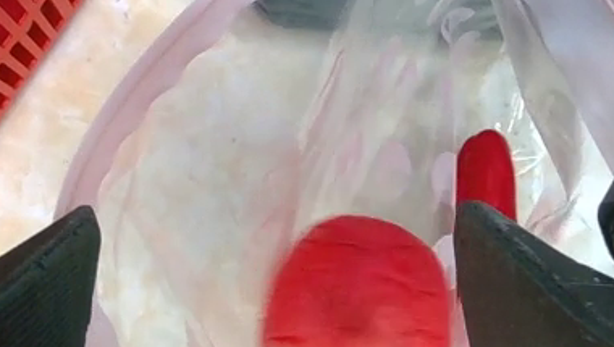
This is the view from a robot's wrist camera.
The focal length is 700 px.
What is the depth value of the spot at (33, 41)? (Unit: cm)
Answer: Around 39.9 centimetres.
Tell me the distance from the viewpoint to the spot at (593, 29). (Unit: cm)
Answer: Maybe 11.1 centimetres.
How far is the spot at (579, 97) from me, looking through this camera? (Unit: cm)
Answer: Roughly 11.7 centimetres from the viewpoint.
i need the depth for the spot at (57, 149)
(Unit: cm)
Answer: I'd estimate 42.2 centimetres.
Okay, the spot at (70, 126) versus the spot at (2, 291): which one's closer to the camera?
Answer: Closer: the spot at (2, 291)
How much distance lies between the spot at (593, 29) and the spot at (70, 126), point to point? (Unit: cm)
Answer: That's roughly 36.7 centimetres.
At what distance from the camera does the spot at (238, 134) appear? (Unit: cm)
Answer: Close to 42.1 centimetres.
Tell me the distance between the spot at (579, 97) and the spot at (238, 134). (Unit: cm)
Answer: ~31.7 centimetres
